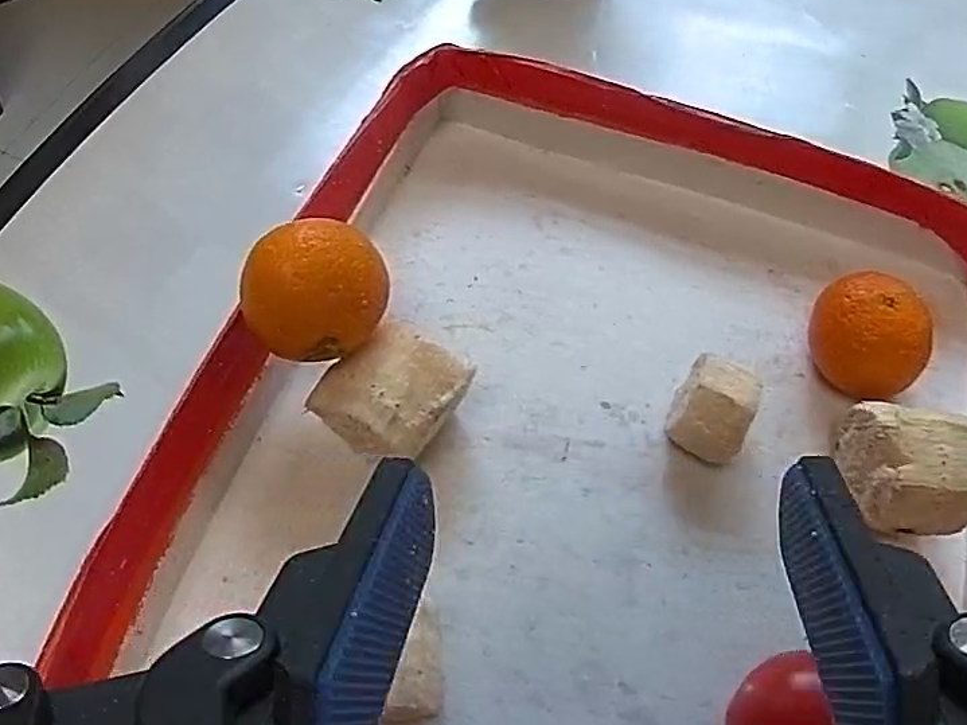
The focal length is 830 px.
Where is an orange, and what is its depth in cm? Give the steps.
Location: (312, 275)
Opposite edges: (314, 218), (314, 359)
Apparent size = 359 - 218 = 141 px
Real size: about 3.2 cm
Depth = focal length * real size / apparent size = 830 * 3.2 / 141 = 18.8 cm
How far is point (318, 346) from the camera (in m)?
0.181
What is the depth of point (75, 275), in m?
0.206
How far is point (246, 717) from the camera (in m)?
0.068
